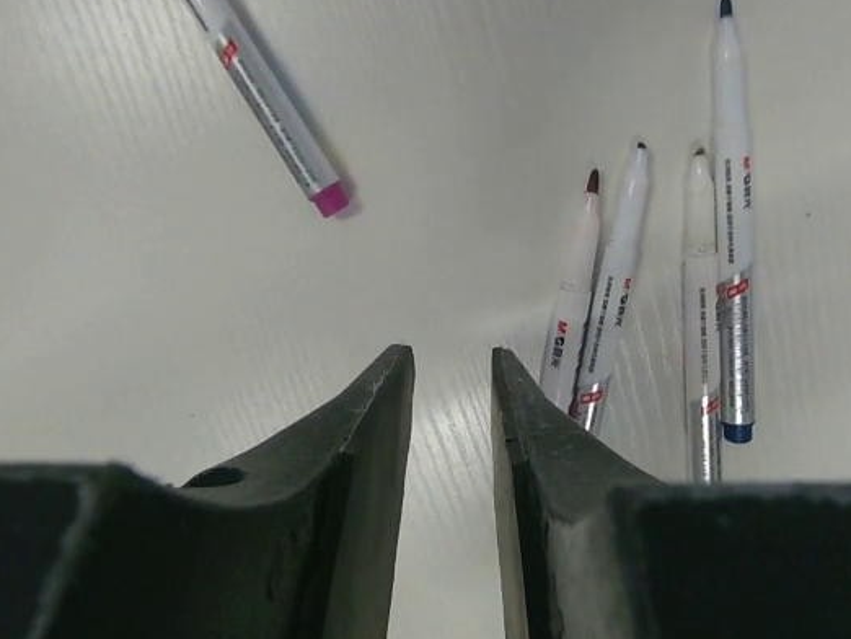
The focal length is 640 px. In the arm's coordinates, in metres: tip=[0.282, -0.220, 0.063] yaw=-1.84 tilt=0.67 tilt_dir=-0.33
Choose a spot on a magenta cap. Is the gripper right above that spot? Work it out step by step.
Magenta cap: at (333, 198)
Going straight down, the gripper lands at: (478, 311)
Gap right in the image ~ -0.041 m
Gap up in the image ~ 0.035 m
Image right, in the arm's axes = (cos(yaw), sin(yaw)) = (cos(-1.84), sin(-1.84)) = (-0.266, -0.964)
Image up, in the arm's axes = (-sin(yaw), cos(yaw)) = (0.964, -0.266)
Move = gap right * image right + gap up * image up = -0.041 * (-0.266, -0.964) + 0.035 * (0.964, -0.266) = (0.045, 0.030) m
Target = tip + move = (0.282, -0.220) + (0.045, 0.030) = (0.327, -0.190) m
Distance to move = sqrt(0.045**2 + 0.030**2) = 0.054 m
Lined up (within 0.02 m)? 0.054 >= 0.02, so no
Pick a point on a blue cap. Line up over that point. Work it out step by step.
Blue cap: at (737, 434)
Going straight down, the gripper lands at: (478, 311)
Gap right in the image ~ 0.082 m
Gap up in the image ~ -0.039 m
Image right, in the arm's axes = (cos(yaw), sin(yaw)) = (cos(-1.84), sin(-1.84)) = (-0.266, -0.964)
Image up, in the arm's axes = (-sin(yaw), cos(yaw)) = (0.964, -0.266)
Move = gap right * image right + gap up * image up = 0.082 * (-0.266, -0.964) + (-0.039) * (0.964, -0.266) = (-0.059, -0.069) m
Target = tip + move = (0.282, -0.220) + (-0.059, -0.069) = (0.223, -0.289) m
Distance to move = sqrt((-0.059)**2 + (-0.069)**2) = 0.091 m
Already lined up (within 0.02 m)? 0.091 >= 0.02, so no
